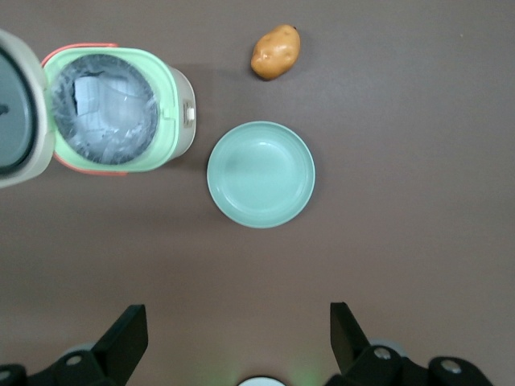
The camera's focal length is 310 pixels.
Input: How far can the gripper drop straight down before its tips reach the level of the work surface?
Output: 447 millimetres
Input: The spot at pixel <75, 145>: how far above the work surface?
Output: 177 millimetres
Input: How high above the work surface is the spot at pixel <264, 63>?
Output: 51 millimetres
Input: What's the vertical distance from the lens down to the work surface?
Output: 586 millimetres
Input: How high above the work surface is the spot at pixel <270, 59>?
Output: 53 millimetres
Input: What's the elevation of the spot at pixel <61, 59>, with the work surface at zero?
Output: 178 millimetres
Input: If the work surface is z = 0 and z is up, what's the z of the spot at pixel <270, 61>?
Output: 53 millimetres
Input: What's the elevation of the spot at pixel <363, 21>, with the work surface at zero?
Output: 0 millimetres
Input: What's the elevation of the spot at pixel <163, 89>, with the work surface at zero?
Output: 169 millimetres
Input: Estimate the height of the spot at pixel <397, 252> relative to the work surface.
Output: 0 millimetres
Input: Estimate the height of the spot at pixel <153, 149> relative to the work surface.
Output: 165 millimetres
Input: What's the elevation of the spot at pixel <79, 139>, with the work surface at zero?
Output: 177 millimetres
